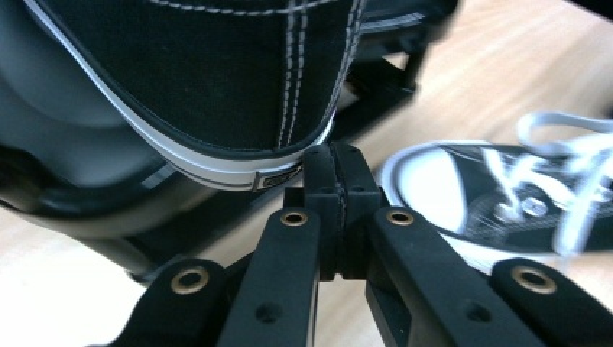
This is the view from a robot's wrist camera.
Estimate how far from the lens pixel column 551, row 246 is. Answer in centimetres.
18 cm
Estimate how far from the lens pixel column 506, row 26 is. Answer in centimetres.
35 cm
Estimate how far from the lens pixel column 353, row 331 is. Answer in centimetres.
19 cm
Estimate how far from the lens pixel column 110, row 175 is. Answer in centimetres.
12 cm
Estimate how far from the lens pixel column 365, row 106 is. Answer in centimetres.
27 cm
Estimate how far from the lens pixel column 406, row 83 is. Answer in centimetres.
27 cm
